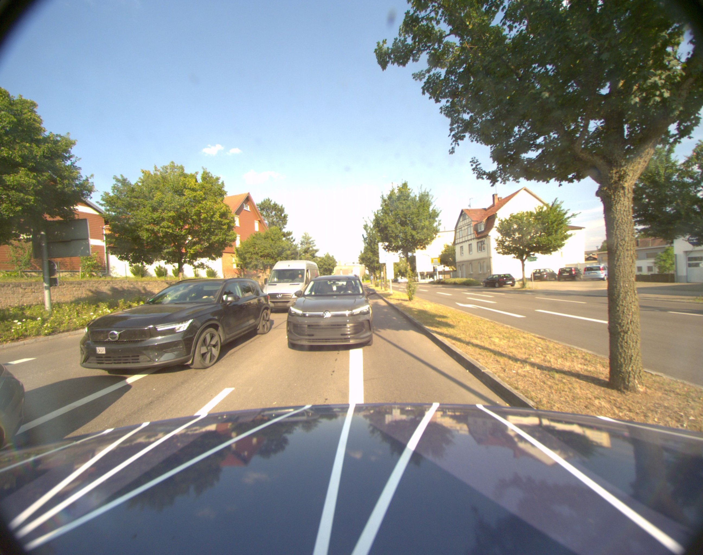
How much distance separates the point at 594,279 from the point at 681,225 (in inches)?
638

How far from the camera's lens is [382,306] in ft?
45.2

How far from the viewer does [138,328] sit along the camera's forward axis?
374cm

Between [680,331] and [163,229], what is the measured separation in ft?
65.9

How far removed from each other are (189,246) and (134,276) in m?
11.8

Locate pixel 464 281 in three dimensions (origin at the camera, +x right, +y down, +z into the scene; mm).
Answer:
(15113, 172, 33497)

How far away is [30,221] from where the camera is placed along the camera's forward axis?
313 inches

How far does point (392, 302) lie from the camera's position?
14.2 m

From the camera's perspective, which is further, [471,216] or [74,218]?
[471,216]

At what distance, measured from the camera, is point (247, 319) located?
6.04m

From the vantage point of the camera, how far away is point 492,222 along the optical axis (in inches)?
1305

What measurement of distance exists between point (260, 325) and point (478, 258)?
3621 centimetres

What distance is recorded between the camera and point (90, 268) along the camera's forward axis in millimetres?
18999

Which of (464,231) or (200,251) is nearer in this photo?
(200,251)

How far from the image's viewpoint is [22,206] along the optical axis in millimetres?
6919

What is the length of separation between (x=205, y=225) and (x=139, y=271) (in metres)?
13.6

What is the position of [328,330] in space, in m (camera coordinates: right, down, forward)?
(-0.47, 0.94, 4.64)

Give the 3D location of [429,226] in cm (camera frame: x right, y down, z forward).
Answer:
(400, -279, 1294)

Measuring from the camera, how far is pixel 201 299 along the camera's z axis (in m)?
6.16

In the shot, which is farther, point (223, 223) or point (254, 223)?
point (254, 223)

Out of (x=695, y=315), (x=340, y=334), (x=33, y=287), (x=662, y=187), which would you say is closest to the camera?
(x=340, y=334)

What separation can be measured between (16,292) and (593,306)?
30134 millimetres

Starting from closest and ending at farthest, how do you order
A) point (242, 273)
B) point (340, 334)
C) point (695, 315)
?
point (340, 334) < point (695, 315) < point (242, 273)
